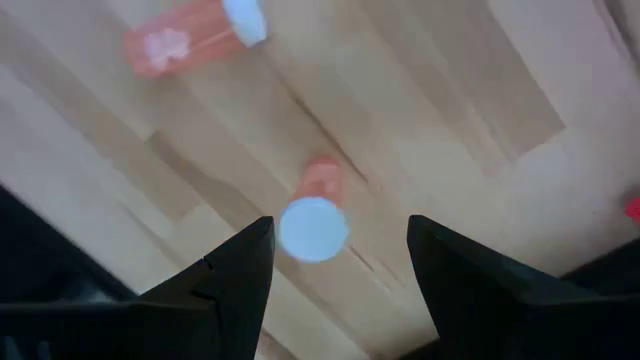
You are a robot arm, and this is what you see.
Suppose you trimmed away the left half of the picture. Would most of the small orange medicine bottle located at column 212, row 28 remain?
Answer: no
Reading the image from right to left, which do you come to first, the white cap located at column 314, row 229 or the small orange medicine bottle located at column 212, row 28?
Answer: the white cap
